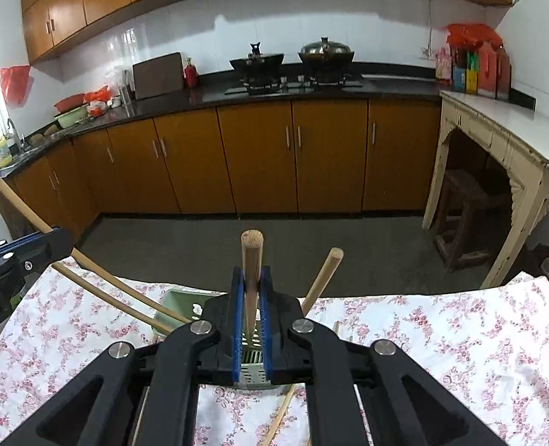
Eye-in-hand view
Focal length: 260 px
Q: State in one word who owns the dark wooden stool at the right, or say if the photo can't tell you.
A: Unknown
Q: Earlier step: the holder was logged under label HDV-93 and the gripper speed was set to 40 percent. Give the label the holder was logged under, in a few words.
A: HDV-93
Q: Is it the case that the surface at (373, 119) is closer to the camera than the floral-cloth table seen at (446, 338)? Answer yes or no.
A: no
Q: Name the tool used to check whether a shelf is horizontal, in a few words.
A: A spirit level
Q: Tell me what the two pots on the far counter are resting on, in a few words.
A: A gas stove
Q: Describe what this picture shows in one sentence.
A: A black robot gripper is over a table with a floral cloth, where wooden sticks stand in and around a light green holder, with a kitchen of brown cabinets and a dark counter behind.
